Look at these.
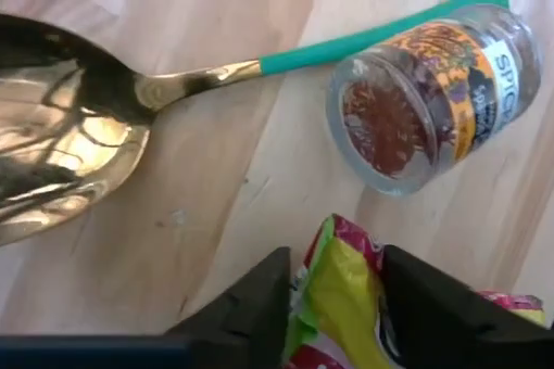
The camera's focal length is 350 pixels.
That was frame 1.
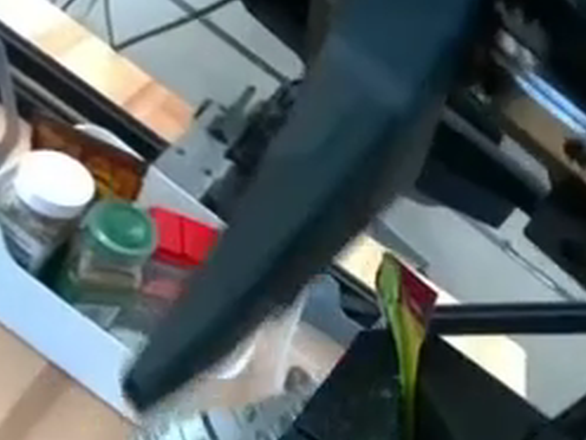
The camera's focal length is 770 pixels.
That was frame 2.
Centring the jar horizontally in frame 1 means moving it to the left.
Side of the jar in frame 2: left.
